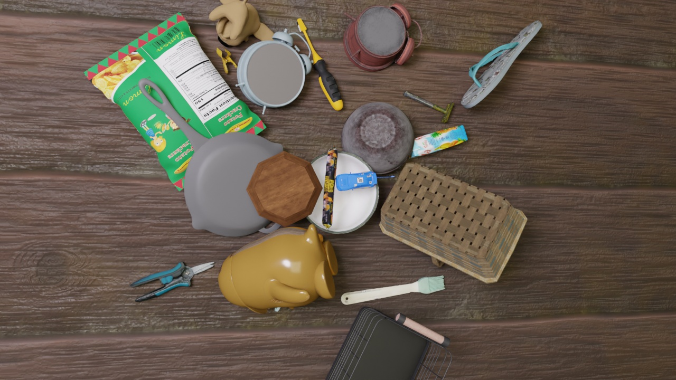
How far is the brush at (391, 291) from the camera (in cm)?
97.1
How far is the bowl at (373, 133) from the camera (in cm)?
93.1
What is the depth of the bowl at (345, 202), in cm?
92.4
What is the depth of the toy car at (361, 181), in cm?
86.7
